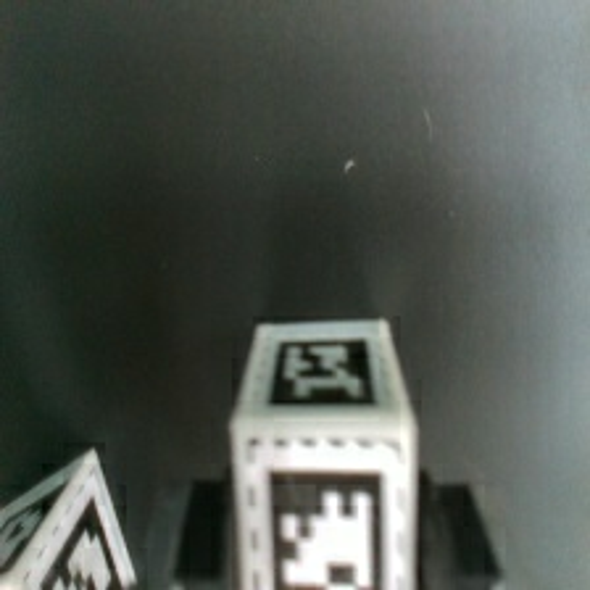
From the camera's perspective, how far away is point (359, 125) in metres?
0.093

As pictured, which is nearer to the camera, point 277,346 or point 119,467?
point 277,346

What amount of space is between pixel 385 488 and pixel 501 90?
0.187 feet

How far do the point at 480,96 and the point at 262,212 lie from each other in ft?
0.166

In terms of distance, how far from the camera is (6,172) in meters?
0.099

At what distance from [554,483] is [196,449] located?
0.090 metres

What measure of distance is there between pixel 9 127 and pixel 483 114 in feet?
0.355

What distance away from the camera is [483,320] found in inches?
3.87

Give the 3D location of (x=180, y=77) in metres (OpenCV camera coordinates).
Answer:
(-0.027, -0.027, 0.094)

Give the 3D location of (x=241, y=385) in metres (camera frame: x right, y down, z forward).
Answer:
(-0.015, 0.013, 0.104)

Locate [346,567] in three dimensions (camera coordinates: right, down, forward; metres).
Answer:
(0.008, 0.026, 0.069)

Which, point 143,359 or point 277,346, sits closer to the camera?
point 277,346

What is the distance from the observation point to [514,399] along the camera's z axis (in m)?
0.101

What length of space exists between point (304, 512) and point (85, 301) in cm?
6.6

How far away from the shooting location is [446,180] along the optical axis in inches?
3.70

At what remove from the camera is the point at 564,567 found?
10.6 centimetres

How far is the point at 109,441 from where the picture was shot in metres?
0.108

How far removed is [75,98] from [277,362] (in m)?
0.060

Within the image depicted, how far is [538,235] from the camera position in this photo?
0.310 ft

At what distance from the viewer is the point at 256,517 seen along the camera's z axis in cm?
6.9
